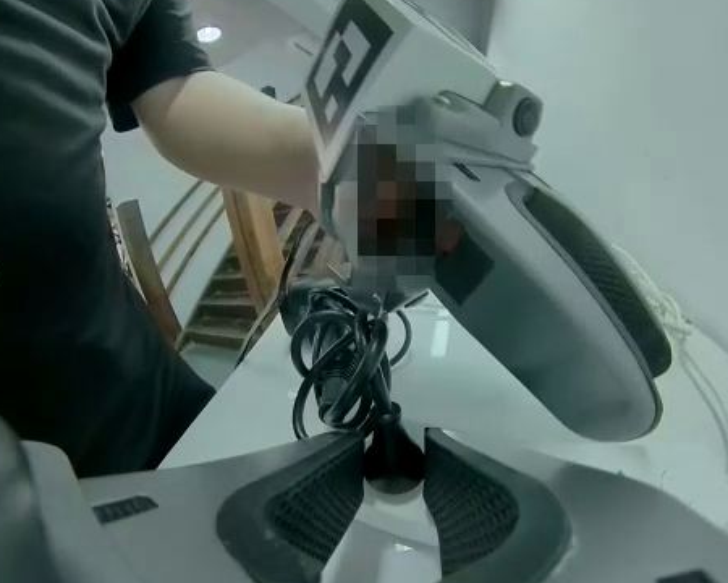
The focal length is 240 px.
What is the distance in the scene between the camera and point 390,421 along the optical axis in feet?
0.241

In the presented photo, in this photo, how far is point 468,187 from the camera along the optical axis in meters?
0.082

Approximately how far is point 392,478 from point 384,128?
128 mm

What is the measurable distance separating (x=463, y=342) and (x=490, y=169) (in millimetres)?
187

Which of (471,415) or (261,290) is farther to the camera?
(261,290)

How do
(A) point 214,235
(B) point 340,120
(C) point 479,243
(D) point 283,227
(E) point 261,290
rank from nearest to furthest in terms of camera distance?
(C) point 479,243 < (B) point 340,120 < (E) point 261,290 < (D) point 283,227 < (A) point 214,235

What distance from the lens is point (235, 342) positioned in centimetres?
168.0

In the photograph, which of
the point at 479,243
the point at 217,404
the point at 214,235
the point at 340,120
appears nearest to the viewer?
the point at 479,243

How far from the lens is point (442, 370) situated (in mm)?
220

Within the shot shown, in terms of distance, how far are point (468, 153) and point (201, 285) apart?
2.413m

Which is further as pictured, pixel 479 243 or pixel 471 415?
pixel 471 415

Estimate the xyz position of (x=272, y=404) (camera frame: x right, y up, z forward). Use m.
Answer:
(-0.090, -0.106, 0.217)

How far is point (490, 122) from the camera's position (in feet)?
0.319

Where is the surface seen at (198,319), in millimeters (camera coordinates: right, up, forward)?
(-1471, -227, 1975)

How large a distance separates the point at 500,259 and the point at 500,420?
0.554ft

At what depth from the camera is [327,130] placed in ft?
0.348

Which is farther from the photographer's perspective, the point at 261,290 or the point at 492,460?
the point at 261,290

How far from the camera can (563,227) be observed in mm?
105

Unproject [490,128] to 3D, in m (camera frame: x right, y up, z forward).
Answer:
(0.059, 0.080, 0.098)

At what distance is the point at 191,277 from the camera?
6.264ft

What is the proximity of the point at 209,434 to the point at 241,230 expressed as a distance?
41.42 inches

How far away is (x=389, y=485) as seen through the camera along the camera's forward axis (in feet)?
0.229

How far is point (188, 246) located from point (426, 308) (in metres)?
2.255
